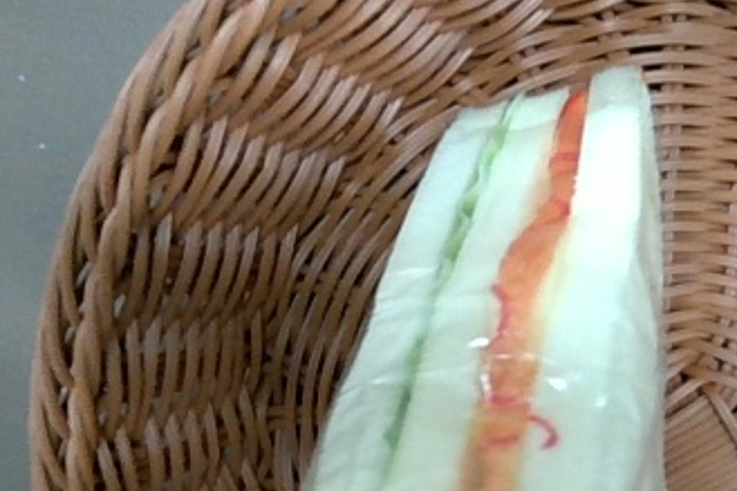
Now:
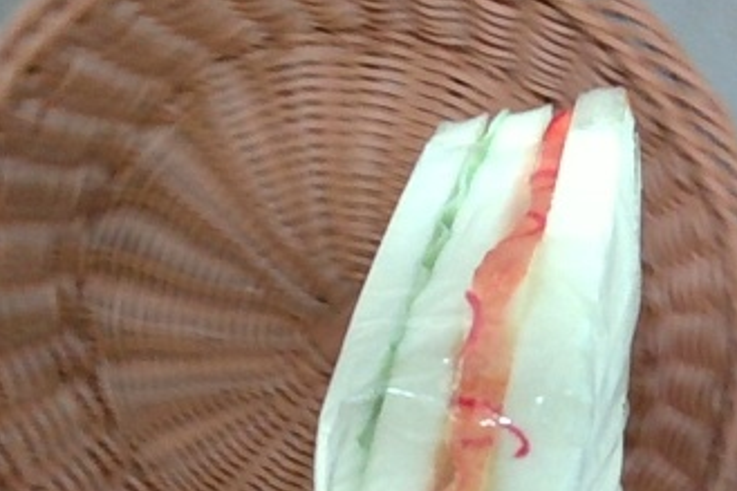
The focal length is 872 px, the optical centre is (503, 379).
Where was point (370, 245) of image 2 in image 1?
[729, 330]
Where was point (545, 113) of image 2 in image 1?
moved
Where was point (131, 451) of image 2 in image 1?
out of view
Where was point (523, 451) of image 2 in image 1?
moved
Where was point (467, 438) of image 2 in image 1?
moved
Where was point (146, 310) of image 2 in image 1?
hidden
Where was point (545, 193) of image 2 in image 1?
moved
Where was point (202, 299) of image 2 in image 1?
hidden
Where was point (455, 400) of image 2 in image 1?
moved
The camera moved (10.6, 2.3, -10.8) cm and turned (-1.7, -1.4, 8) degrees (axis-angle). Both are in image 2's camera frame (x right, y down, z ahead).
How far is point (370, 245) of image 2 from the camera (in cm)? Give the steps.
Match in image 1: (729, 330)
Lens distortion: small
With the camera's turn undone = (729, 330) rotated by (1.7, 1.4, -8) degrees = (742, 271)
Parallax in x = 742 - 370 = 372 px
Pixels from centre = 742 - 503 = 239 px
Depth = (focal length * move right - pixels from centre * move ahead) / parallax = (872 * 10.6 - 239 * (-10.8)) / 372 = (9243.2 - (-2581.2)) / 372 = 11824.4 / 372 = 31.8 cm
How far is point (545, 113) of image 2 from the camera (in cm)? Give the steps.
Match in image 1: it moved, so can't triangulate
Depth ~ 19.3 cm
